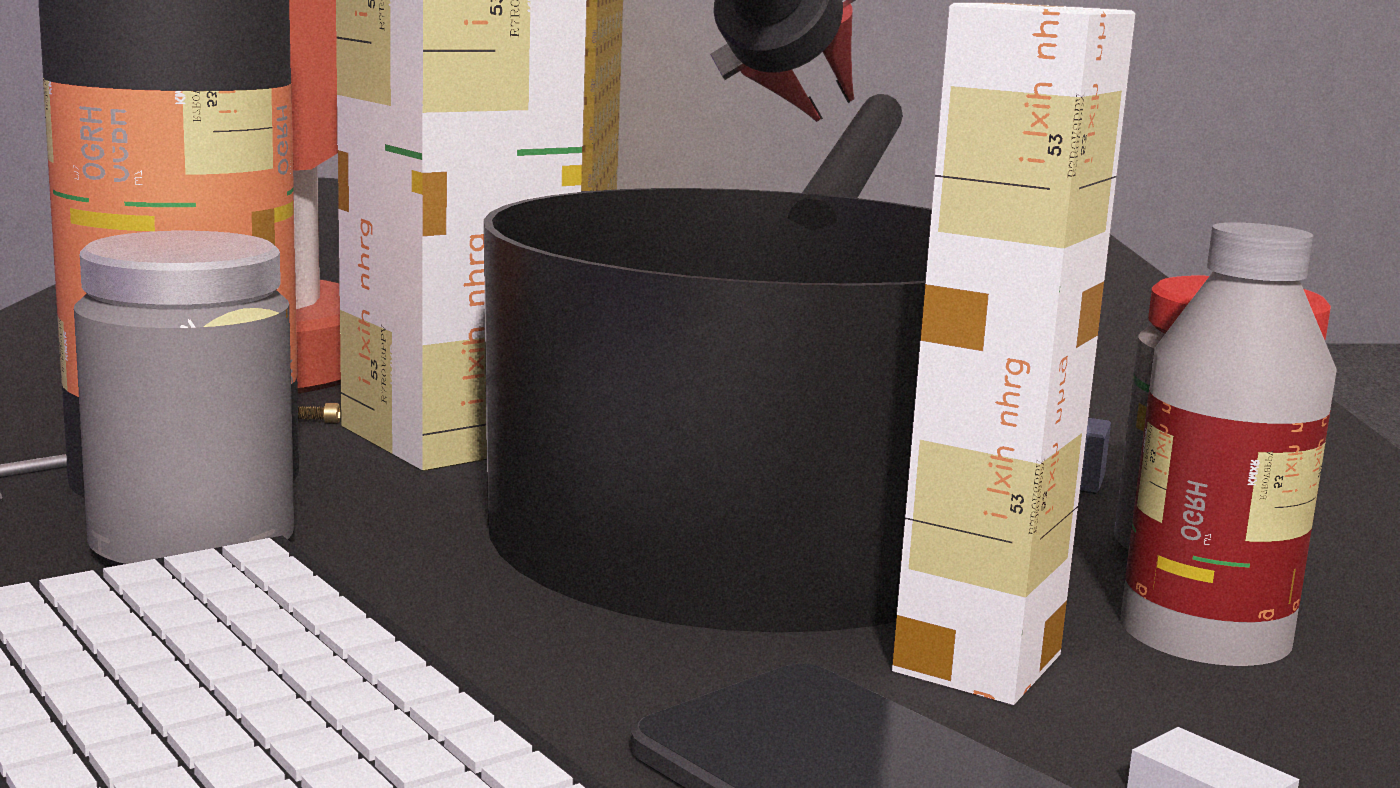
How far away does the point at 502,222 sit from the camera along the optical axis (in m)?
0.589

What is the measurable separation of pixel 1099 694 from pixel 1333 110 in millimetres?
4143

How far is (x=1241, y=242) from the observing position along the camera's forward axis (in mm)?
485

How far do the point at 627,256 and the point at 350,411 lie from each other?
14.4cm

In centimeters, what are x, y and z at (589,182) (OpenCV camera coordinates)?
(-22.2, -42.5, 319.1)

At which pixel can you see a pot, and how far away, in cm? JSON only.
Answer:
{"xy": [709, 394], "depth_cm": 49.1}

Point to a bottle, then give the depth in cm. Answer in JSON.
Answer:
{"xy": [1231, 457], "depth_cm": 48.8}

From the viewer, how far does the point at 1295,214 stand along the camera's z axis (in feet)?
14.056

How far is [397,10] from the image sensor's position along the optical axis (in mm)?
618

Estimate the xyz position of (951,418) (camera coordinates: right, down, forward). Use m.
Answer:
(0.073, 0.007, 0.460)

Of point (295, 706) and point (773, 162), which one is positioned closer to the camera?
point (295, 706)

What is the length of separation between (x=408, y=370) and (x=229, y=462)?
0.443ft

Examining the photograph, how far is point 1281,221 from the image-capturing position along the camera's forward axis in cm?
428.2

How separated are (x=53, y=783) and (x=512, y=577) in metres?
0.200

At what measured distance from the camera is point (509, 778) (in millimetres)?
381

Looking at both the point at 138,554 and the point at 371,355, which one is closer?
the point at 138,554

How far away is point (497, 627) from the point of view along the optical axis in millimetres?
506

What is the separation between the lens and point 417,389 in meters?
0.645

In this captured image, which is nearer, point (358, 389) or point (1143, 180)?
point (358, 389)
